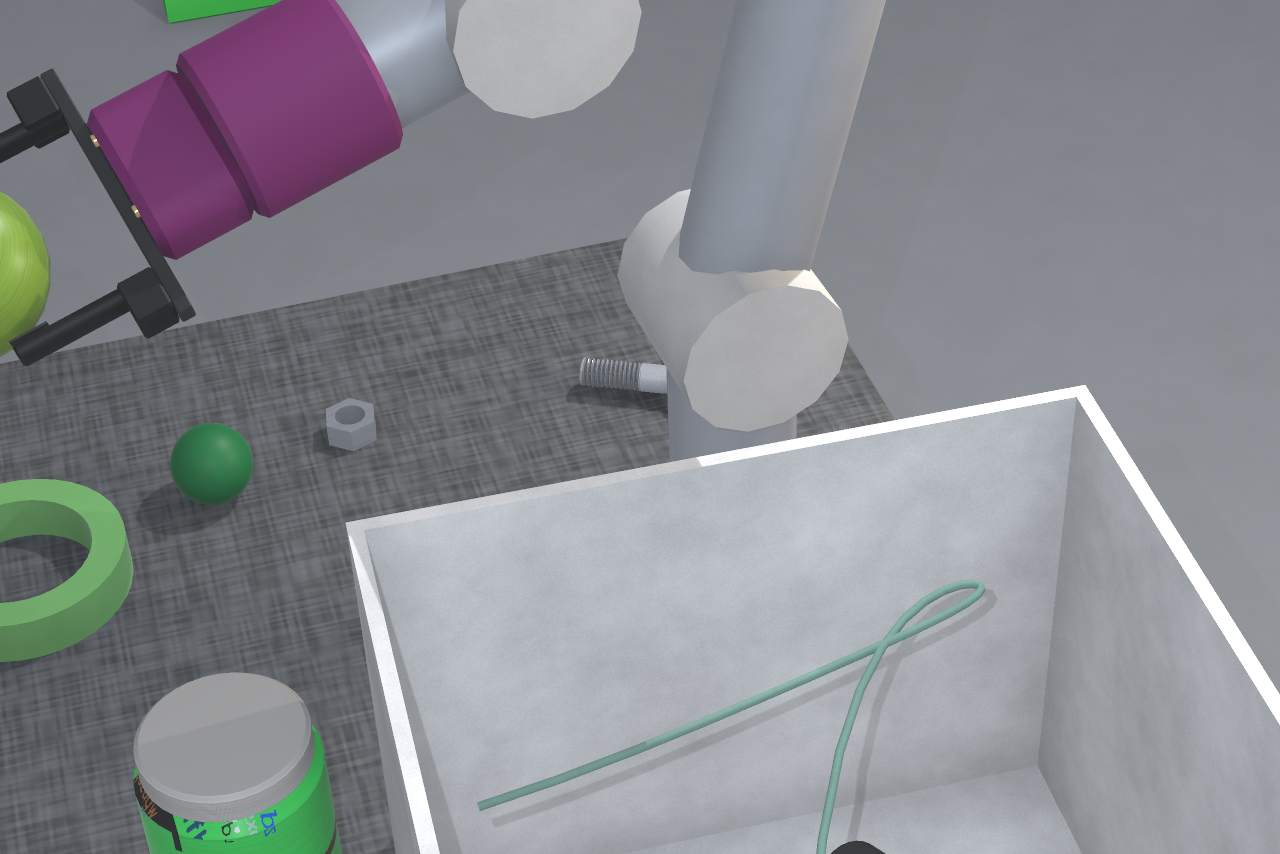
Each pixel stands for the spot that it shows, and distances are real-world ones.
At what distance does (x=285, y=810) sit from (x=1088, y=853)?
353 millimetres

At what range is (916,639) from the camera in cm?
102.4

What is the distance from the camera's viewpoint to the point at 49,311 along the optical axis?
2481 millimetres

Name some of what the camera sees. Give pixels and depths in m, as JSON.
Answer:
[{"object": "ball", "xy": [211, 463], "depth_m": 1.231}]

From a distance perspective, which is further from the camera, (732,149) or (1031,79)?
(1031,79)

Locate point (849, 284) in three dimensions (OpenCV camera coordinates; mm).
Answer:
(216, -147, 2470)

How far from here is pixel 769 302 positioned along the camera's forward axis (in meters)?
1.012

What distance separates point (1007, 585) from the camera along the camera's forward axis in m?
1.016

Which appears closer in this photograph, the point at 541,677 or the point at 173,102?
the point at 173,102

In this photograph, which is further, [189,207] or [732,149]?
[732,149]

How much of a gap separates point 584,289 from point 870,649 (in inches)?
20.07

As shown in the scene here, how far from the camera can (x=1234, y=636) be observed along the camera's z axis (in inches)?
33.53

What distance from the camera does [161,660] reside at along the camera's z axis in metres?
1.172

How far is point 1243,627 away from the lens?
2070 millimetres

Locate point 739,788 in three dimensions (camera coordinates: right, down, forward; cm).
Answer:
(4.4, 15.9, 105.6)

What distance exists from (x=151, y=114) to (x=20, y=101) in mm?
54

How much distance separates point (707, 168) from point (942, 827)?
12.31 inches

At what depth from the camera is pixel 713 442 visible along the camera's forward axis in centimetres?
107.5
